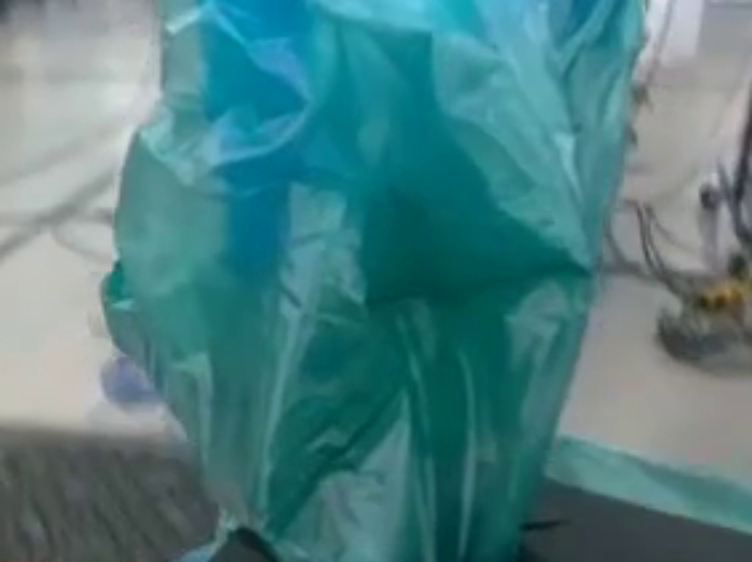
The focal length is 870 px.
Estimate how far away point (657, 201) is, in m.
2.797
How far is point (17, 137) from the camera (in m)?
3.953
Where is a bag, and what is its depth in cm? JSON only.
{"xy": [377, 155], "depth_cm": 7.4}
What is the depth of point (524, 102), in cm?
7.3
